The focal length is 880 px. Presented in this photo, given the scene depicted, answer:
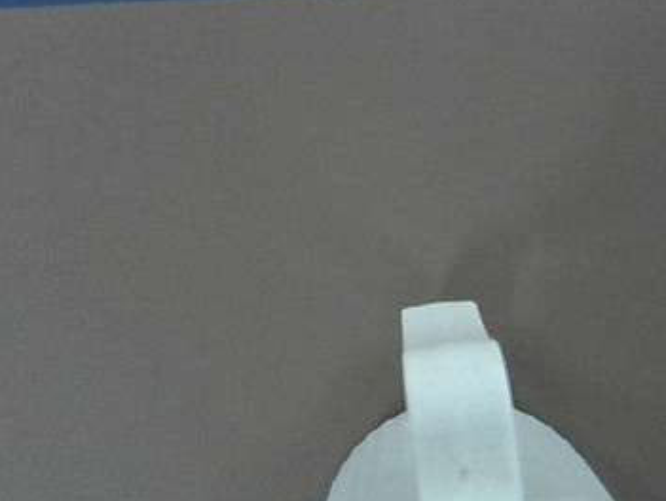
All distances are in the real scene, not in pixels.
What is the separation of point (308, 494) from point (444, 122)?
108 millimetres

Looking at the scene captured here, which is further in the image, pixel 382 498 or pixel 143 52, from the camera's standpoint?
pixel 143 52

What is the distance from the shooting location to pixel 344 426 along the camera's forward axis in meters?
0.241

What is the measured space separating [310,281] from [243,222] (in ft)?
0.079

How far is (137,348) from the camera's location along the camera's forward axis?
243 mm

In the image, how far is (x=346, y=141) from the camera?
0.234 metres

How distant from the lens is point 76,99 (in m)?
0.238

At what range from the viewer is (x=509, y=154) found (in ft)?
0.758

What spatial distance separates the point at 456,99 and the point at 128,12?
0.090 meters

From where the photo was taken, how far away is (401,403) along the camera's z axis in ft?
0.785

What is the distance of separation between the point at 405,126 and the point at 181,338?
84 mm

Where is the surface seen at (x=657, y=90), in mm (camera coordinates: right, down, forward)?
(84, -41, 227)

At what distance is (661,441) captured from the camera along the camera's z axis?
0.235m

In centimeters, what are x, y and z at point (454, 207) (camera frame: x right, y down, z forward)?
(3.2, -1.1, 23.3)

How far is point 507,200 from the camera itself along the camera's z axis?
0.762 ft

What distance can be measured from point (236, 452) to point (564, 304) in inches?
3.85

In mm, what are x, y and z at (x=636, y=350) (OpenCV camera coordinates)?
(80, 26, 233)

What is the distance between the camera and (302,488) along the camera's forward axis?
0.244 m

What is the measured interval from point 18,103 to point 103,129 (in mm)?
25

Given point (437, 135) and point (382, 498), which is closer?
point (382, 498)

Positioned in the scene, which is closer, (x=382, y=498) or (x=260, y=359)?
(x=382, y=498)
